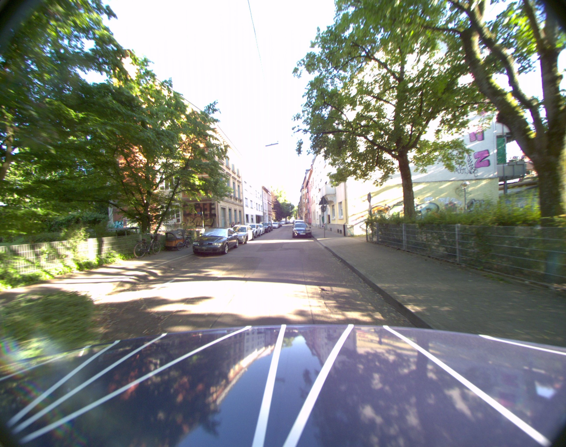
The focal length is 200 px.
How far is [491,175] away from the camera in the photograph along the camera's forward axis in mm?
15000

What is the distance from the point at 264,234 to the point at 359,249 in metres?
18.6

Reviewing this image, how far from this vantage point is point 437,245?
19.8ft

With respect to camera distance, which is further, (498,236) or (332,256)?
(332,256)

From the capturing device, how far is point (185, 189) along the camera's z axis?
17.9 m

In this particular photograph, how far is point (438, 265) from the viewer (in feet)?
19.4

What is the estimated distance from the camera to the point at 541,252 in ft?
12.6

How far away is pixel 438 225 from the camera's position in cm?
605

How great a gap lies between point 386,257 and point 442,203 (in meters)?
11.3

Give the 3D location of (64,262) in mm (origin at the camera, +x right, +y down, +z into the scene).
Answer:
(-8767, 1469, 7920)

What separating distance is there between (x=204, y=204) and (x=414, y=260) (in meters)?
18.6

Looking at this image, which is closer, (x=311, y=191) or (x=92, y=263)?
(x=92, y=263)

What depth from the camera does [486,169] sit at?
15.0 m

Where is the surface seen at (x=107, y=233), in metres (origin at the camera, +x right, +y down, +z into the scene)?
(-10.09, 0.42, 11.32)

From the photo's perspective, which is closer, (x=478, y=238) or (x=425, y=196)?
(x=478, y=238)

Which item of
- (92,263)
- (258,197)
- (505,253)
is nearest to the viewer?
(505,253)

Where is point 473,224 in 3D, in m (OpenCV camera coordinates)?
(5.02, -0.03, 5.27)

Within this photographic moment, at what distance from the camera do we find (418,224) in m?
6.82

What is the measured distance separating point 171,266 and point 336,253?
742 centimetres

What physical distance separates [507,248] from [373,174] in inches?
357

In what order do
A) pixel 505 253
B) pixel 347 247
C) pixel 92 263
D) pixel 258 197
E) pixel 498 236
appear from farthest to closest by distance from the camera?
pixel 258 197 → pixel 347 247 → pixel 92 263 → pixel 498 236 → pixel 505 253

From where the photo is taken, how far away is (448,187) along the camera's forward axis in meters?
15.1

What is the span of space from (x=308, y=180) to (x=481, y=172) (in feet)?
112
